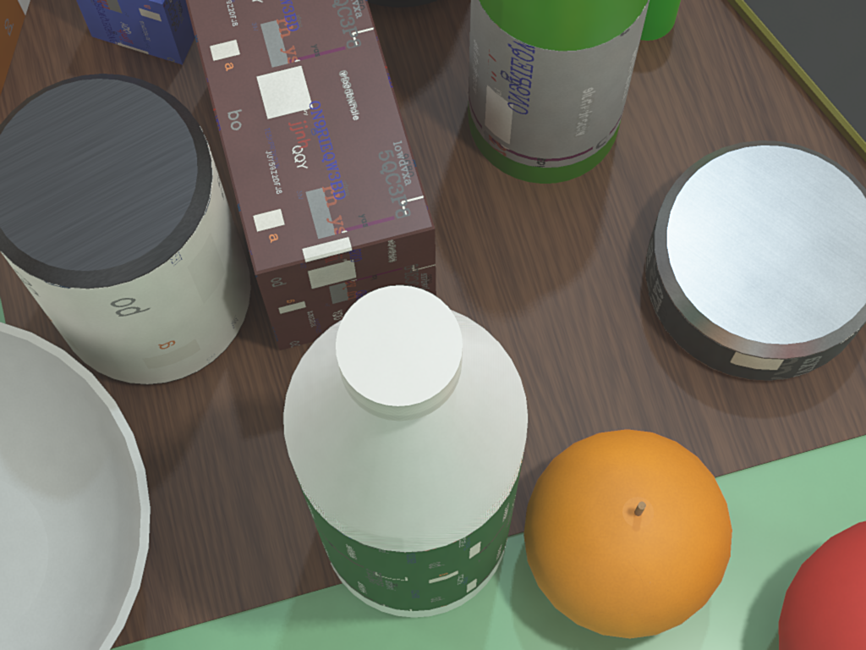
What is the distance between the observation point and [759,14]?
61.6 centimetres

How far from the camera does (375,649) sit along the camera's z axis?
1.787 feet

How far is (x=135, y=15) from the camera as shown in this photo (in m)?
0.592

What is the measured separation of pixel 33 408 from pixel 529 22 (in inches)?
8.78

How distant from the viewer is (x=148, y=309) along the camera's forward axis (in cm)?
50.2

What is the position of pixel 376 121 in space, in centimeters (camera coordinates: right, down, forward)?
(-1.9, -6.9, 52.2)

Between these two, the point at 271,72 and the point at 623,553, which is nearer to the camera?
the point at 623,553

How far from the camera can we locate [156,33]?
0.600 m

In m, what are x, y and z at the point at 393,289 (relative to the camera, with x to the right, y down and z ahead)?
(-0.009, -0.009, 0.369)

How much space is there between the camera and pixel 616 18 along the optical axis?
492 millimetres

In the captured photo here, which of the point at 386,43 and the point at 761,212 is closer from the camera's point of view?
the point at 761,212

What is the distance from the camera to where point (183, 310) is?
1.699ft

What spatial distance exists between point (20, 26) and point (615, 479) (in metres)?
0.309

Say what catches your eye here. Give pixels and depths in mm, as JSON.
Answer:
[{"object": "box", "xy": [315, 156], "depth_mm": 518}]

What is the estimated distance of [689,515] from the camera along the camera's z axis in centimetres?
49.6

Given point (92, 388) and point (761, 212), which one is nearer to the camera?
point (92, 388)

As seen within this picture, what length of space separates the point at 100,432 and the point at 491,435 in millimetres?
186

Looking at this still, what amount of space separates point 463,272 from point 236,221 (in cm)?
9.0
